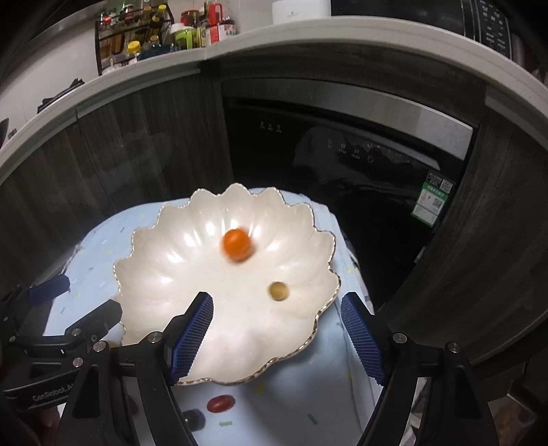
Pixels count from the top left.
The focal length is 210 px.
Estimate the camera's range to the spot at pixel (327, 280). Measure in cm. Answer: approximately 20.8 cm
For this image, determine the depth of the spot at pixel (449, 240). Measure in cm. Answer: approximately 25.0 cm
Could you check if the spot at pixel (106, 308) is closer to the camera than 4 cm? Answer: no
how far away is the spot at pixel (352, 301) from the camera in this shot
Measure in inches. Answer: approximately 3.6 in
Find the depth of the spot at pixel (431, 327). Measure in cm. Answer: approximately 34.8 cm
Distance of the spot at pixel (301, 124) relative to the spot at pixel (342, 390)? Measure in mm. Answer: approximately 425 mm
